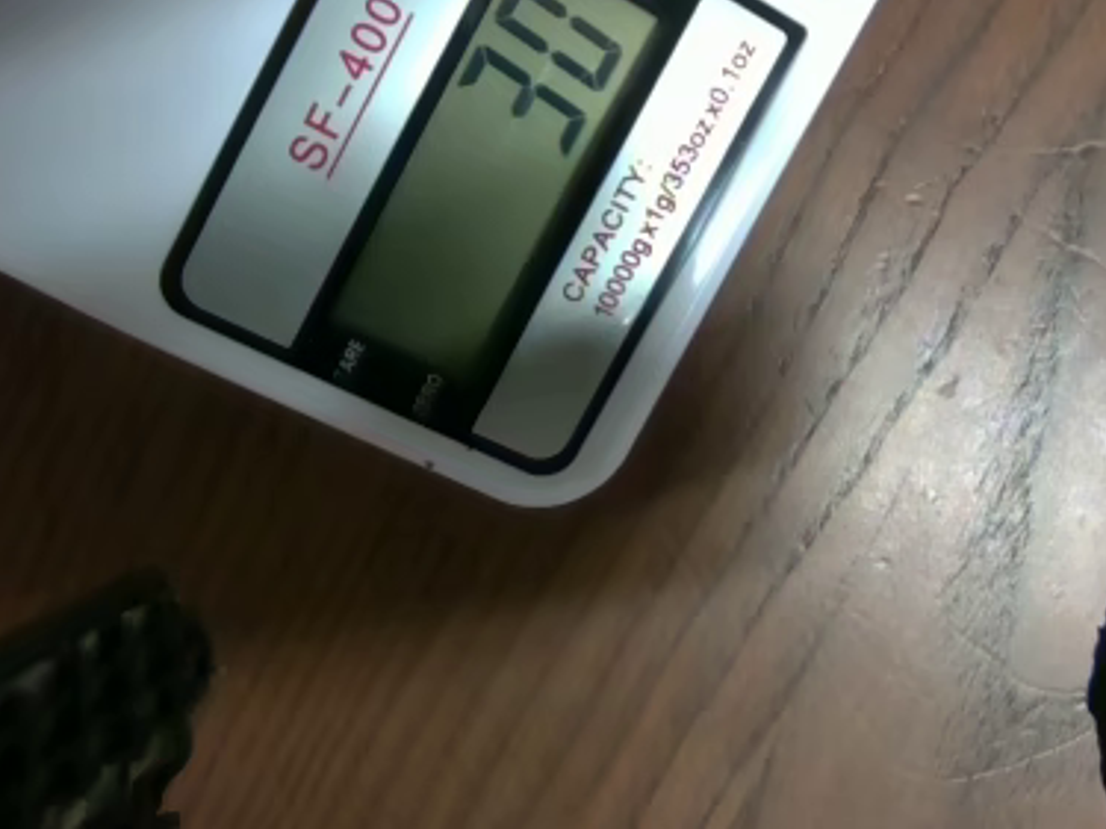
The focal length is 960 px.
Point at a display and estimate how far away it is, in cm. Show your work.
Pixel: (523, 110)
Edges: (424, 130), (563, 202)
Size in pixels = sqrt((563 - 424)**2 + (202 - 130)**2) = 157 px
Real size ~ 1.9 cm
Depth = focal length * real size / size in pixels = 960 * 1.9 / 157 = 11.6 cm
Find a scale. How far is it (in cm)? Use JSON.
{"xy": [361, 116], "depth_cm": 11.6}
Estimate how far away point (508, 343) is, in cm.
12.4
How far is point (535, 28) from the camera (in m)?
0.12
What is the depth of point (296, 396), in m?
0.12
